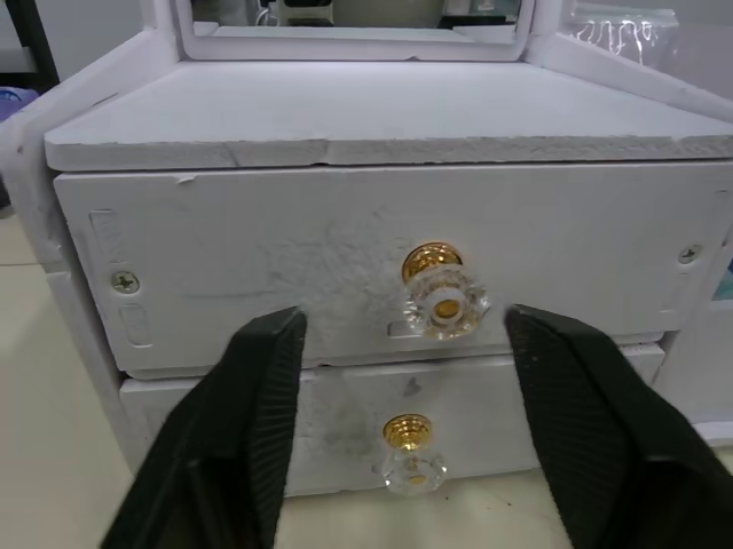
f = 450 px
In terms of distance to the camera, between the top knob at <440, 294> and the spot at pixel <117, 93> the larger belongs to the spot at pixel <117, 93>.
